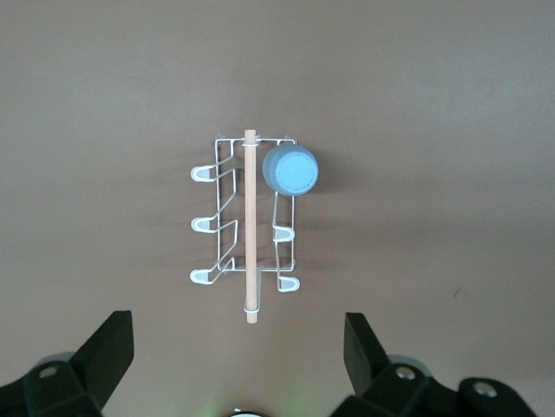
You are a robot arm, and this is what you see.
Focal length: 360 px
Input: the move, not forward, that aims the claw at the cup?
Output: right: 4.5 cm / up: 7.1 cm
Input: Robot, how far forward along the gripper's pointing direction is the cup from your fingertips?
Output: ~29.1 cm
